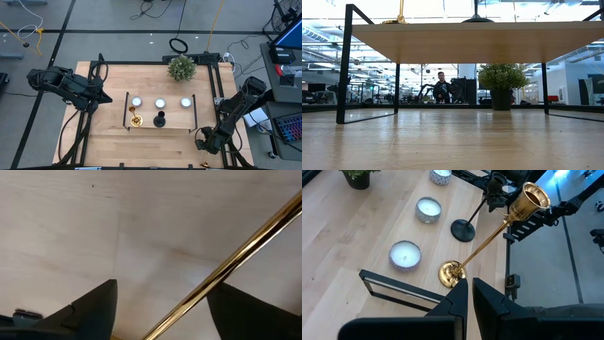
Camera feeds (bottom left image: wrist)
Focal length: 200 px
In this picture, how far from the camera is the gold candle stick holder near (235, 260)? Along the camera's viewing axis, the gold candle stick holder near (235, 260) is 3.6 in out.
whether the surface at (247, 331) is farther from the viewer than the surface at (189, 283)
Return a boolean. False
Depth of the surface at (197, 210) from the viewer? The camera sees the surface at (197, 210) at a depth of 4.0 in.
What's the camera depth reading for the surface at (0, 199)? The range from the camera to the surface at (0, 199) is 4.2 in.
